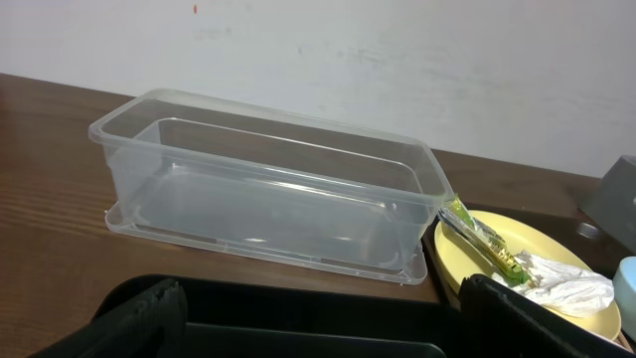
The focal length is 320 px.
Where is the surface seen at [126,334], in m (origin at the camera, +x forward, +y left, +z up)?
(0.073, 0.044, -0.035)

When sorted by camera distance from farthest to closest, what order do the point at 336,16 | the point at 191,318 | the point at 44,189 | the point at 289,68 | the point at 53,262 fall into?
the point at 289,68 → the point at 336,16 → the point at 44,189 → the point at 53,262 → the point at 191,318

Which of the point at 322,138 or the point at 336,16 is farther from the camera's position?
the point at 336,16

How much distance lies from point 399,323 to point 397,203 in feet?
0.321

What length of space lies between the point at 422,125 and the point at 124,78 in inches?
21.20

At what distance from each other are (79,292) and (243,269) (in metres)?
0.129

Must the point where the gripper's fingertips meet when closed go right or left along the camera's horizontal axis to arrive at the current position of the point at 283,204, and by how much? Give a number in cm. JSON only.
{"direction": "left", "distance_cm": 3.1}

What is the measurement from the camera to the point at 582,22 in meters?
0.511

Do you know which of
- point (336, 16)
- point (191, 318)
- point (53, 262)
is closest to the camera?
point (191, 318)

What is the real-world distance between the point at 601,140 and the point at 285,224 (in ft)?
2.204

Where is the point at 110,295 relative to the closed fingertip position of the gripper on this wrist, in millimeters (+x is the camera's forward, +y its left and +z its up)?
(116, 138, -43)

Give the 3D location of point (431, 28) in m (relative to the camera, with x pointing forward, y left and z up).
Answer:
(0.512, -0.177, 0.242)

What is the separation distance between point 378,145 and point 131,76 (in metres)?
0.454

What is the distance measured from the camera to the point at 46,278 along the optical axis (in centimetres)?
25.9

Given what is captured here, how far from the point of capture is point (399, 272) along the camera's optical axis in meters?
0.331

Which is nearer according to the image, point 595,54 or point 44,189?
point 44,189

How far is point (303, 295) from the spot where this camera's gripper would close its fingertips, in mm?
159

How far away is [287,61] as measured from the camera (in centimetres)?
53.8

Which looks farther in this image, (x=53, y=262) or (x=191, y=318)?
(x=53, y=262)

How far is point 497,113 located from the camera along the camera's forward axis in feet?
1.930

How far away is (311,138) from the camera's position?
0.393m

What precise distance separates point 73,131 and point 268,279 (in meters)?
0.377

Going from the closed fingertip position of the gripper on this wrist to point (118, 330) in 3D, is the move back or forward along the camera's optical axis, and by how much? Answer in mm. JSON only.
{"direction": "back", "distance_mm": 25}

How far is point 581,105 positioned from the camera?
58.3 centimetres

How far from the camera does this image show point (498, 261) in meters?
0.337

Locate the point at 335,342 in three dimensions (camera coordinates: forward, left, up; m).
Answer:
(0.256, -0.012, -0.129)

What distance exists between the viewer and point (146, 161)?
0.900ft
